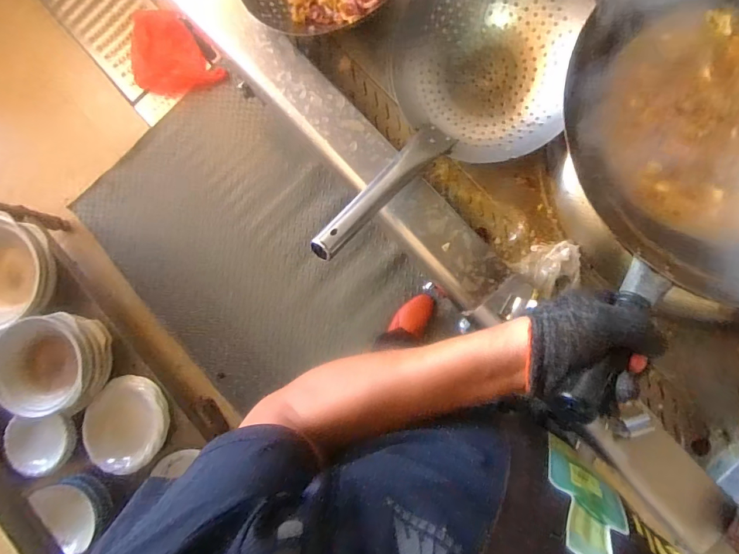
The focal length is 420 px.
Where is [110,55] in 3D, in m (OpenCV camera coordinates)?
(-0.969, -0.831, 1.621)

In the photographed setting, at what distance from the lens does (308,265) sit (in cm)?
141.9

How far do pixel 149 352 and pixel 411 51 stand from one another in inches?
49.37

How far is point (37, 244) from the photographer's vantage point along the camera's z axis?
1.19m

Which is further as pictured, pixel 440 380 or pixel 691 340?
pixel 691 340

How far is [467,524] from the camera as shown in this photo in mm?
250

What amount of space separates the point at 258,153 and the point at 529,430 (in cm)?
137.2

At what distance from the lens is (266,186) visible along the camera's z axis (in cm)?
148.0

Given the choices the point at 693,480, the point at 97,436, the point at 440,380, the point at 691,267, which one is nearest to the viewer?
the point at 440,380

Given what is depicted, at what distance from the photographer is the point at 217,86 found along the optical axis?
59.94 inches

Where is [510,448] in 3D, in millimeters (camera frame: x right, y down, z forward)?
(111, 135, 326)

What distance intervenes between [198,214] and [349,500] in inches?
56.68

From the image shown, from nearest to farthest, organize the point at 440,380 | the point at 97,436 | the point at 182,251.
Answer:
the point at 440,380 → the point at 97,436 → the point at 182,251

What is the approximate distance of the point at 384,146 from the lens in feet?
1.87

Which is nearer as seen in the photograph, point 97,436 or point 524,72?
point 524,72

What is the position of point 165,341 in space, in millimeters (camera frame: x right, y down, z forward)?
(-678, 215, 1434)

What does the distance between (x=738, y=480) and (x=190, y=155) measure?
5.406ft

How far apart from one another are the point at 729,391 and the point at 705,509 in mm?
157

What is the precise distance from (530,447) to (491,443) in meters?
0.04

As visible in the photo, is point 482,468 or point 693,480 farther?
point 693,480

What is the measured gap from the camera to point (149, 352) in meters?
1.40

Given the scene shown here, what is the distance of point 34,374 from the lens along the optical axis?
1207mm

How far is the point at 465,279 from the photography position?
0.54m
